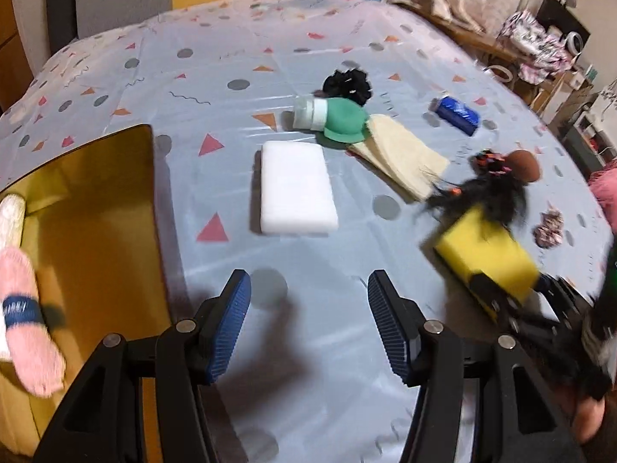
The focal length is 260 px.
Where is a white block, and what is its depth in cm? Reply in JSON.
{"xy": [296, 186], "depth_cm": 21.1}
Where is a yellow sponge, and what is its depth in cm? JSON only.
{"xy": [475, 245], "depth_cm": 20.0}
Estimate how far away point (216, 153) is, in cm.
24.8
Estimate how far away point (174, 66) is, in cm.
35.5
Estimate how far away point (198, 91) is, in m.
0.31
